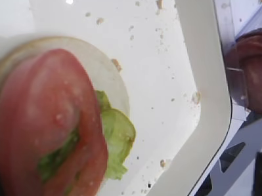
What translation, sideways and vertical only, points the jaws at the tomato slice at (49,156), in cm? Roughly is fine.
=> 3 to the left and 1 up
